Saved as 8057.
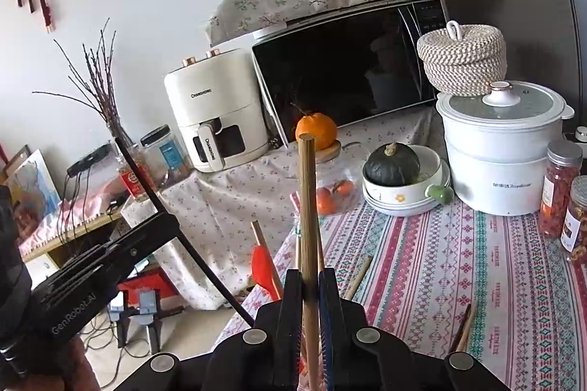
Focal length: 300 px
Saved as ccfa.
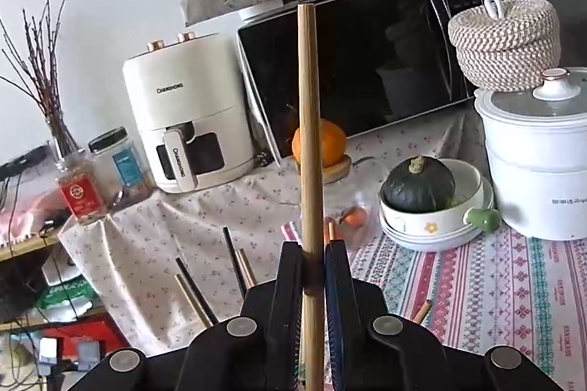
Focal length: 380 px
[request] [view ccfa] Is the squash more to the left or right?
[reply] right
